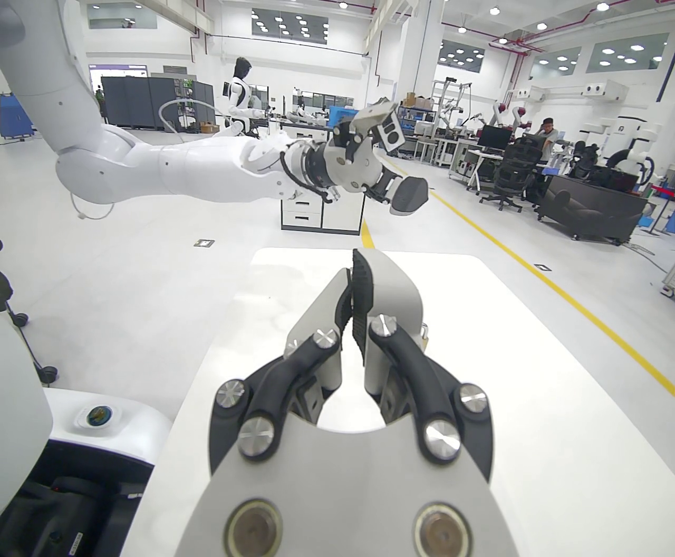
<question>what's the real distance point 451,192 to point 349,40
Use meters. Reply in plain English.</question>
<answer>The distance of point 451,192 from point 349,40 is about 5.237 meters.</answer>
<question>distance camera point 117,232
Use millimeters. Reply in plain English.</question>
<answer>The estimated depth of point 117,232 from the camera is 2178 millimeters.</answer>
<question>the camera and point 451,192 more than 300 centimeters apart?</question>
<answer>yes</answer>
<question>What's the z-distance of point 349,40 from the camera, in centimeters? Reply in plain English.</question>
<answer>From where the picture was taken, point 349,40 is about 652.6 centimeters away.</answer>
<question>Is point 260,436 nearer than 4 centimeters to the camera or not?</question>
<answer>no</answer>
